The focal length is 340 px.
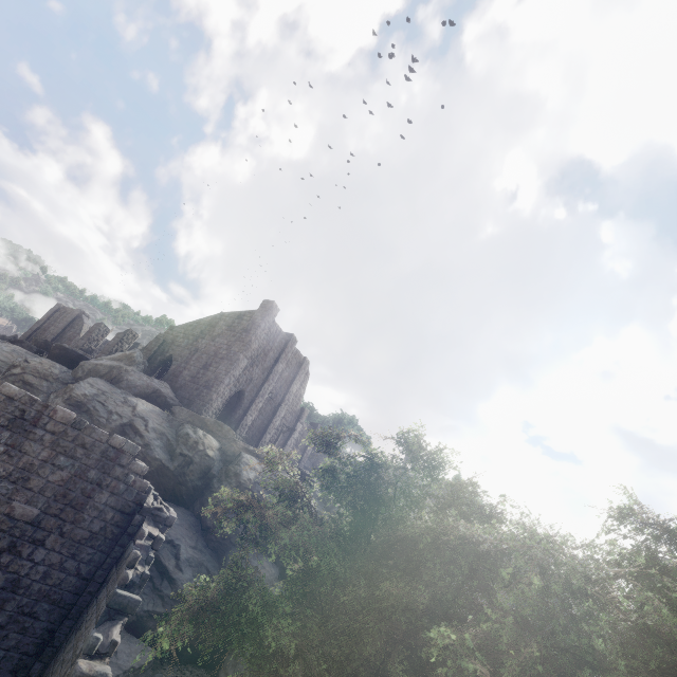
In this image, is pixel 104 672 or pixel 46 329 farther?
pixel 46 329

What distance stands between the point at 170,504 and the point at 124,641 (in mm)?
6166

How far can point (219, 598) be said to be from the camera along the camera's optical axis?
802cm

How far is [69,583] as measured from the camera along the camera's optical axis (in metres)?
11.1

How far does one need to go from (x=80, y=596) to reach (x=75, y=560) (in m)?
1.10

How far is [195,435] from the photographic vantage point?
20.9m

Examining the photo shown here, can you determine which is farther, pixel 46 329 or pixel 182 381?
pixel 46 329

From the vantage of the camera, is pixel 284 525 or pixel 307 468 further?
pixel 307 468

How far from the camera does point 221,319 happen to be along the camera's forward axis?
32875 mm

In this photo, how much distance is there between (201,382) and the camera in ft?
94.2

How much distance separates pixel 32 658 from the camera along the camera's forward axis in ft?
33.9

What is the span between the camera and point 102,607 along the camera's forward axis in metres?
9.48

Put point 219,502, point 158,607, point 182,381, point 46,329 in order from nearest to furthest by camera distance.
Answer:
point 158,607
point 219,502
point 182,381
point 46,329

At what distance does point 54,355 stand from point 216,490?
16175 mm

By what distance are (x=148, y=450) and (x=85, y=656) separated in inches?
470

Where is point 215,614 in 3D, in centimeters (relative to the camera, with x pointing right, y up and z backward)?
(-276, -616, -757)

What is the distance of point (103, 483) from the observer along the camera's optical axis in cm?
1213

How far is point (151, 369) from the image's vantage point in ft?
103

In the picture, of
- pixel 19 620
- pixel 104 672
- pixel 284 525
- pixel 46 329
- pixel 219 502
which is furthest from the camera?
pixel 46 329

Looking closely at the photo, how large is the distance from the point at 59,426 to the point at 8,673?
701 cm

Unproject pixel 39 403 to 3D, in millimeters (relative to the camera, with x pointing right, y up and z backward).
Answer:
(-10270, -2236, -11633)

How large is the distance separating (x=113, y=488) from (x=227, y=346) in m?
18.9

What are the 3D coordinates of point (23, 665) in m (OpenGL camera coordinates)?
(-9.47, -9.85, -10.19)
